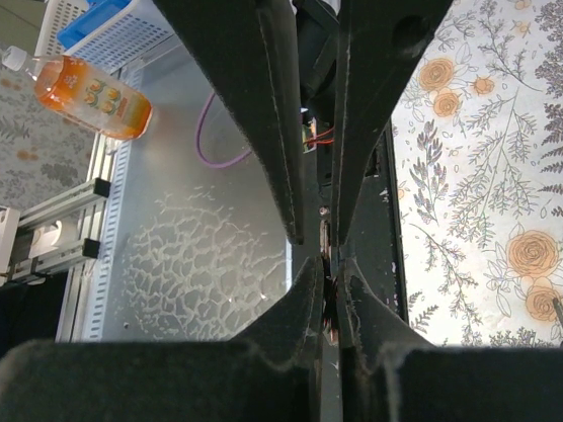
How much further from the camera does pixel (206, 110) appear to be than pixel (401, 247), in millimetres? 264
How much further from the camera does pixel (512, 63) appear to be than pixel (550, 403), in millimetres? 367
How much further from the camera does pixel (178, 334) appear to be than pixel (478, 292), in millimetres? 210
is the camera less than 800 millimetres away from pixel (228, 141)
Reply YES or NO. YES
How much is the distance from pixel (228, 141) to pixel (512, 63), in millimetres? 374
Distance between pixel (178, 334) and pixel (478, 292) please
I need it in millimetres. 371
